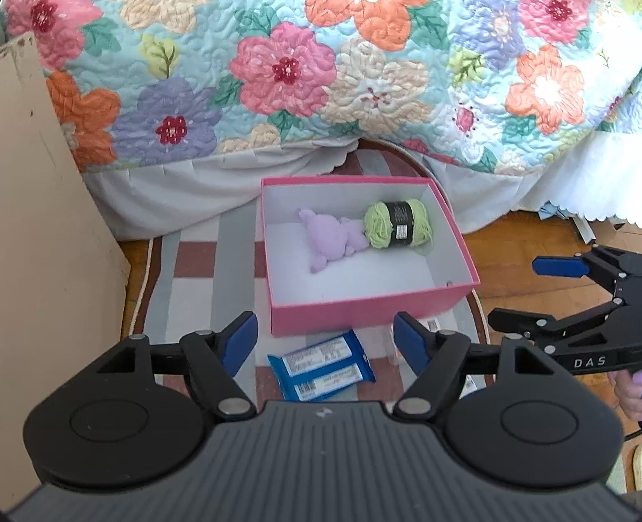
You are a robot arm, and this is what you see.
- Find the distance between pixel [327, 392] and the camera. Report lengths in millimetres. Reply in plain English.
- Its depth is about 370 mm.
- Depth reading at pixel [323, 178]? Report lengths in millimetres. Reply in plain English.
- The camera is 451 mm from pixel [323, 178].
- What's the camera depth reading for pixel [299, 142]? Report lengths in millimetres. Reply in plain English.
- Pixel [299, 142] sits about 483 mm away.
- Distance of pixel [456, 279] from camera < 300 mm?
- no
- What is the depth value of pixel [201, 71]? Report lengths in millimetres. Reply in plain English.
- Looks like 334 mm.
